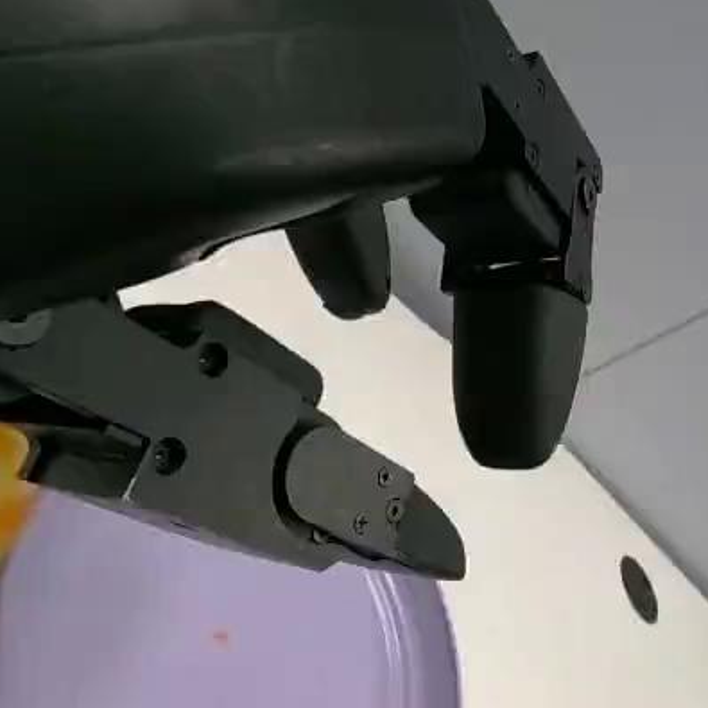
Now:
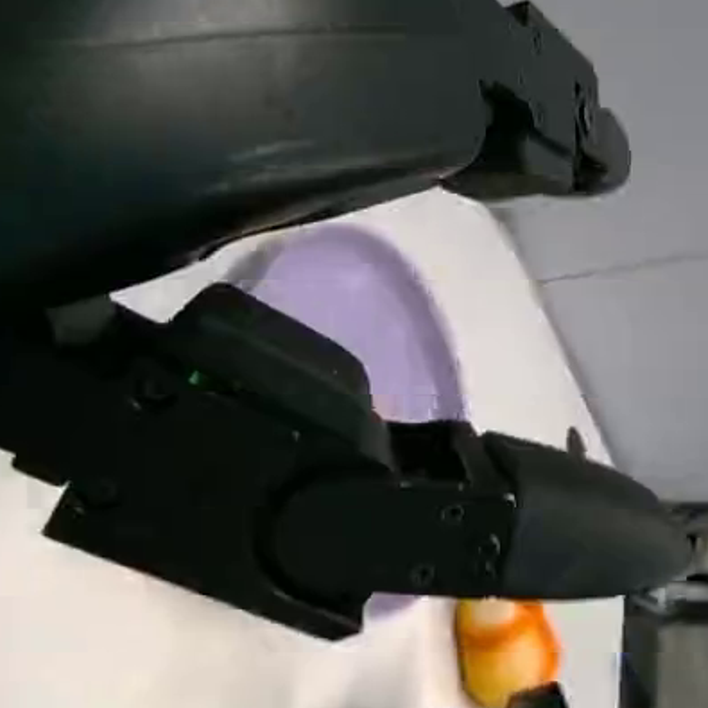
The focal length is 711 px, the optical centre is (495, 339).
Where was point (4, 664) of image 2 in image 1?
out of view
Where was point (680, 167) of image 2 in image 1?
[649, 225]
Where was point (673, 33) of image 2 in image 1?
[592, 78]
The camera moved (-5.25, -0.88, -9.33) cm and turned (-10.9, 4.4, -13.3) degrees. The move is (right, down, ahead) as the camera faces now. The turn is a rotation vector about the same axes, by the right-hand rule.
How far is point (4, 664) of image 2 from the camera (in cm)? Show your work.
In image 1: out of view, so can't triangulate
Estimated depth ≈ 20.7 cm
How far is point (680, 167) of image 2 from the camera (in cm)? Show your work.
In image 1: (649, 225)
Lens distortion: small
With the camera's turn undone = (649, 225) rotated by (10.9, -4.4, 13.3) degrees = (637, 119)
Shift in y = 119 - 167 = -48 px
Pixels from centre = 119 - 339 = -220 px
Depth = (focal length × move down - pixels from centre × move ahead) / shift = (711 × (-0.88) - (-220) × (-9.33)) / (-48) = (-625.68 - 2052.6) / (-48) = -2678.28 / (-48) = 55.8 cm
